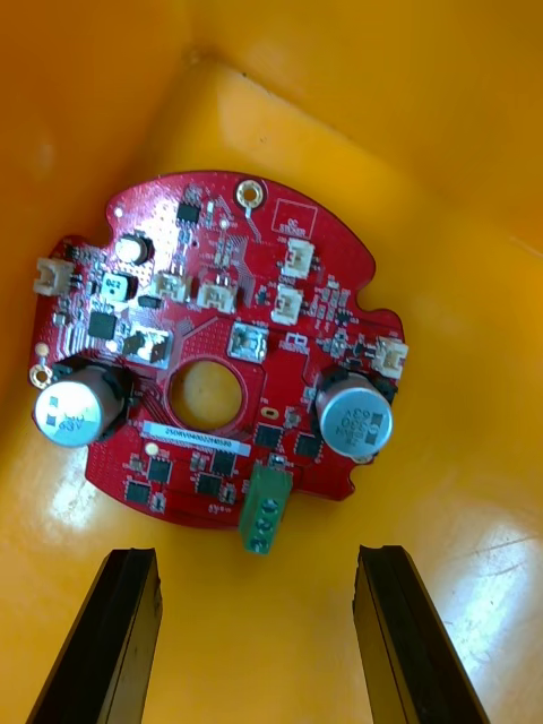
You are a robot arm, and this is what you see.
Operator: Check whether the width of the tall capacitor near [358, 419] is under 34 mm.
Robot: yes
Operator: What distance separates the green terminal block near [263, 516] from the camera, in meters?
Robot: 0.103 m.
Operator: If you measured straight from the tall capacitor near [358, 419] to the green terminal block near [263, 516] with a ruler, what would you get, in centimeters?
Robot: Best guess: 3.2 cm.
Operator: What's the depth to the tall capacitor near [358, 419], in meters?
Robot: Roughly 0.094 m from the viewpoint.
